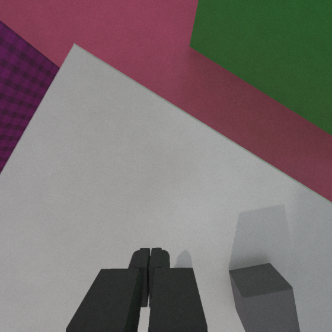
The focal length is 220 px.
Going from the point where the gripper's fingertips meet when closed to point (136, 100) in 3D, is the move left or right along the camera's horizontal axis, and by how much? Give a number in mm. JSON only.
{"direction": "left", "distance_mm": 20}

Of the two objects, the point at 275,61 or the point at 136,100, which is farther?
the point at 275,61

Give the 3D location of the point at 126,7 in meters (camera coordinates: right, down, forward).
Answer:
(-0.148, -0.604, 0.831)

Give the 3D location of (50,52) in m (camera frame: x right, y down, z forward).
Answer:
(-0.448, -0.439, 0.843)

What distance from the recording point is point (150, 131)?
216mm

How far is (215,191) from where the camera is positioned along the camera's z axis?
0.219 m

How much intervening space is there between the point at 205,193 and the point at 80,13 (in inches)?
37.00

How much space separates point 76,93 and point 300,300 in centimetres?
30.9

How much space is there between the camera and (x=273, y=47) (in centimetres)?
58.9

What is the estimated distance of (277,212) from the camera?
219 mm

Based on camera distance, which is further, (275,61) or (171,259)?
(275,61)

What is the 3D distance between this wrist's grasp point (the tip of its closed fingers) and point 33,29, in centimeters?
104.3

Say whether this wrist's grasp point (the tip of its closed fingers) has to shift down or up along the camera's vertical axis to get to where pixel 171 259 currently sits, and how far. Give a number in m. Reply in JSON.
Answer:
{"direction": "down", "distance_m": 0.033}

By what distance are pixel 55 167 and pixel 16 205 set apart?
0.056 m

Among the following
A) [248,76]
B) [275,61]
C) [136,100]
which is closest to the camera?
[136,100]

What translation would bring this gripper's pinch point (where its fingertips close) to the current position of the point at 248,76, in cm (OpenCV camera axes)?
(30.9, -39.0, 65.9)

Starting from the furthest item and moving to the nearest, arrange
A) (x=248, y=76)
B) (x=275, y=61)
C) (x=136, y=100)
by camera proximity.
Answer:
(x=248, y=76), (x=275, y=61), (x=136, y=100)

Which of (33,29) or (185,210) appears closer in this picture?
(185,210)

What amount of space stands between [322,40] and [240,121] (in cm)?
38.4

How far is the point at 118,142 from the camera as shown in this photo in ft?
0.712

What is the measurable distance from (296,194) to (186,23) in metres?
0.841

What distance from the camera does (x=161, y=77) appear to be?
84.5cm

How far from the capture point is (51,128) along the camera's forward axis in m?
0.217

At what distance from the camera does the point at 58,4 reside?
833 millimetres

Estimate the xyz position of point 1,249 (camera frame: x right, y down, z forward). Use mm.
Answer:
(-168, 86, 224)

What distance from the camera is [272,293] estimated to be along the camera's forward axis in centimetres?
18.0

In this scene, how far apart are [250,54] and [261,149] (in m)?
0.355
